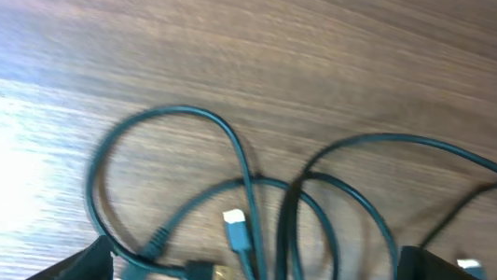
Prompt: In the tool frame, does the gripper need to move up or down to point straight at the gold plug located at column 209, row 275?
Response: down

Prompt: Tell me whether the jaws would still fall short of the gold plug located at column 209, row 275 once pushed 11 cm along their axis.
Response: no

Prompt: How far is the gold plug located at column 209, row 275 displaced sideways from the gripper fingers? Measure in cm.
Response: left 3.2 cm

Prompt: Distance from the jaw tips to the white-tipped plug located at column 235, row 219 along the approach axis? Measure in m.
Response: 0.095 m

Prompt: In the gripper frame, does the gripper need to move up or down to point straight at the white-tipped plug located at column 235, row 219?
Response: down

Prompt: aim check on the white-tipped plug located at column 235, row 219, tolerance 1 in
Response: no

